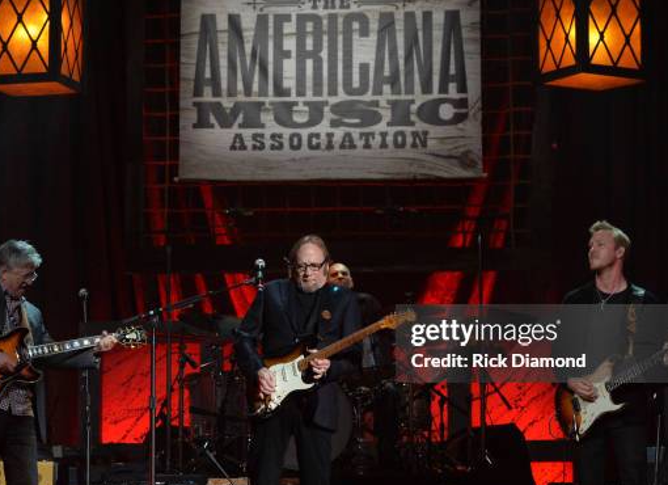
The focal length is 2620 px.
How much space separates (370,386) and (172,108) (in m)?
4.01

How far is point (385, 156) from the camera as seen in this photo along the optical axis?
20.3m

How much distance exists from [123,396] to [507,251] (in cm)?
347

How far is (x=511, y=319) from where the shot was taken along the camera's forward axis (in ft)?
63.2

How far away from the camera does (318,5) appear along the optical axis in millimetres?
20666

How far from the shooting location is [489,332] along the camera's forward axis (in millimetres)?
19272

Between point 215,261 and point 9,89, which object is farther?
point 215,261

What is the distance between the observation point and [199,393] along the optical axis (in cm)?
1997

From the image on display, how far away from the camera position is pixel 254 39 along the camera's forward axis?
2056cm

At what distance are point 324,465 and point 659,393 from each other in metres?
2.79

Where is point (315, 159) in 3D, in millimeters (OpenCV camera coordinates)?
(-148, -646, 20385)

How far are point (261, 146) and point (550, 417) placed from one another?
3.21 m

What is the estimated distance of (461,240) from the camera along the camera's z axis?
70.2 feet

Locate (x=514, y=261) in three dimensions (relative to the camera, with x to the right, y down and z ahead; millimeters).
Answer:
(1395, 147, 20317)

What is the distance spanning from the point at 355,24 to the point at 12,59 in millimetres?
4731

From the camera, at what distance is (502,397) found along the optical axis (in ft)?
63.7

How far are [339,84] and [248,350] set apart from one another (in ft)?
22.0

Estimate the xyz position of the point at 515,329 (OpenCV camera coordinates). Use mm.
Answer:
(1346, 646, 19463)

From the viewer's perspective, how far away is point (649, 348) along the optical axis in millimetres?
15394

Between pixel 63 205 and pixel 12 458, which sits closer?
pixel 12 458

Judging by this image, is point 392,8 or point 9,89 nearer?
point 9,89
